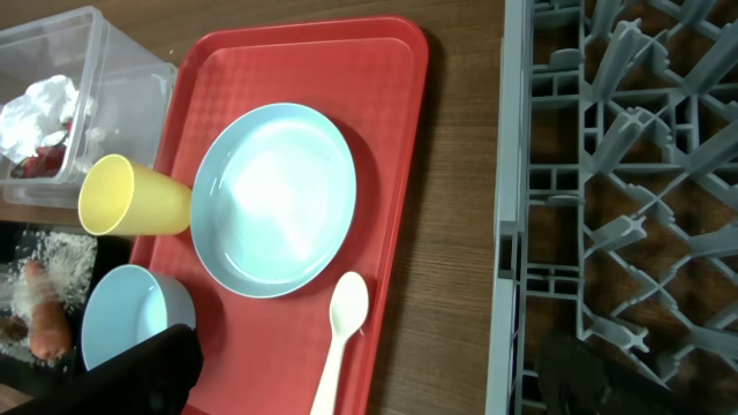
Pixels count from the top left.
Q: To centre the yellow cup in view, should the wrist camera pan right or left?
A: Left.
Q: Swinging the camera left or right would put the yellow cup farther from the centre of view. Which is it?
A: Right.
